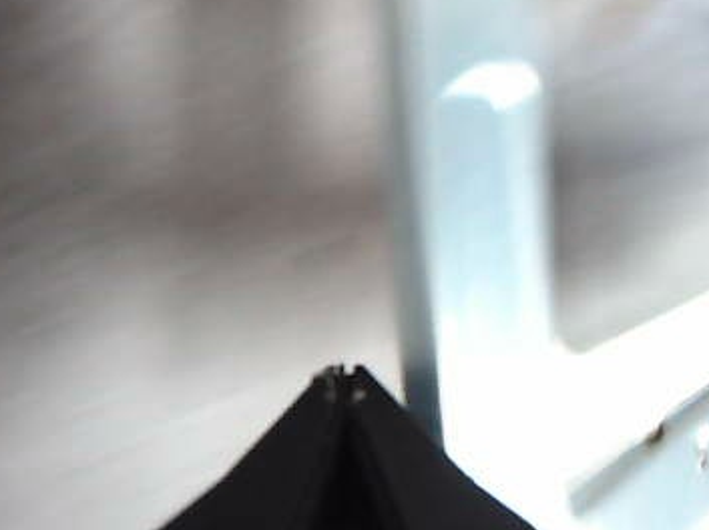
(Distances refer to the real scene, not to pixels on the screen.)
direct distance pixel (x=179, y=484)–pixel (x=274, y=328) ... 3.5 centimetres
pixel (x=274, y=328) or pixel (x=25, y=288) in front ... pixel (x=25, y=288)
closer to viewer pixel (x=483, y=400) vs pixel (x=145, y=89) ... pixel (x=145, y=89)
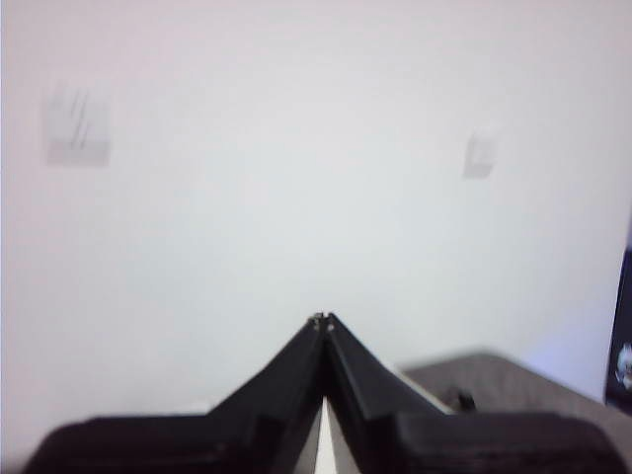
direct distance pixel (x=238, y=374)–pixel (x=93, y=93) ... 55.8 centimetres
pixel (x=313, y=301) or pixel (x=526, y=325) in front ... pixel (x=313, y=301)
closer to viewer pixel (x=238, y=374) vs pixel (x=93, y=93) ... pixel (x=93, y=93)
